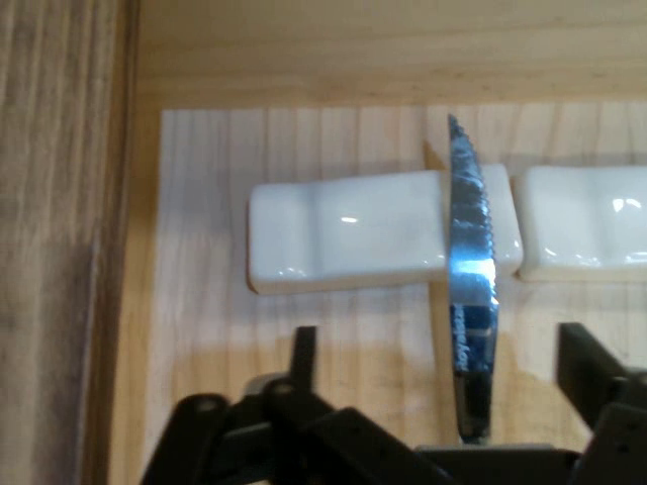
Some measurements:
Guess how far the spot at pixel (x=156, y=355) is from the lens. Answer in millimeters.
253 millimeters
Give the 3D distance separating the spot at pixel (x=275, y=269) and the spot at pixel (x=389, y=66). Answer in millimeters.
89 millimeters
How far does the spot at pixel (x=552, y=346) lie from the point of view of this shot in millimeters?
243 millimeters
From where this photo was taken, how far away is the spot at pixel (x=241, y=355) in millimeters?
251 millimeters
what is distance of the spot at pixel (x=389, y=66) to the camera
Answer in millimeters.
233 millimeters
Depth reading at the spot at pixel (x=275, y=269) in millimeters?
237 millimeters
